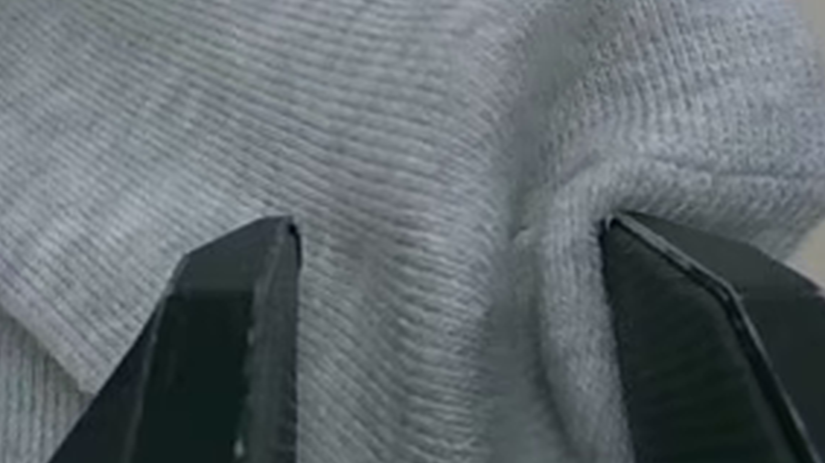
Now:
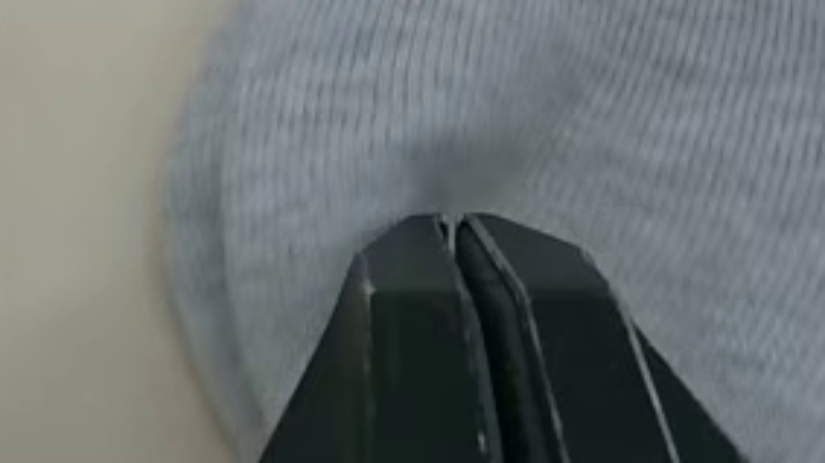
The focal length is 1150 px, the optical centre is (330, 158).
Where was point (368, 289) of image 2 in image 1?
on the gripper
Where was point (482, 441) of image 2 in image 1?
on the gripper
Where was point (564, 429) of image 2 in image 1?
on the gripper
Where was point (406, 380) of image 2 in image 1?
on the gripper
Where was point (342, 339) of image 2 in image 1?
on the gripper
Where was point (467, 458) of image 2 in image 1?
on the gripper
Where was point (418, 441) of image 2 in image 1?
on the gripper
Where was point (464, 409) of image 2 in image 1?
on the gripper
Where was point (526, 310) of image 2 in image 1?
on the gripper
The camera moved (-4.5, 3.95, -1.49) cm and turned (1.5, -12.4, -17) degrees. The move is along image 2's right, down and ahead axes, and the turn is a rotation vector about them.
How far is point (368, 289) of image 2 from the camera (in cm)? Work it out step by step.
Match in image 1: it moves with the camera, so can't triangulate
Depth ≈ 7.4 cm
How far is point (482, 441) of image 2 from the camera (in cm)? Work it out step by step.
Match in image 1: it moves with the camera, so can't triangulate
Depth ≈ 6.3 cm
